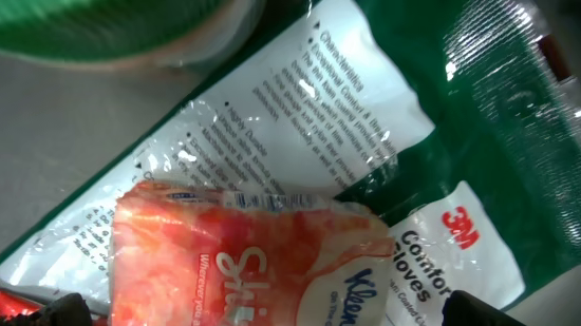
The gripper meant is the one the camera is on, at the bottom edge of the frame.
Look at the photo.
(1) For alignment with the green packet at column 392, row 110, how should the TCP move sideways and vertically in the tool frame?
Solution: Shift 0.038 m to the right and 0.049 m up.
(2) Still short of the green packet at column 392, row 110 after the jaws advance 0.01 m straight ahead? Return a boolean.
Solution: True
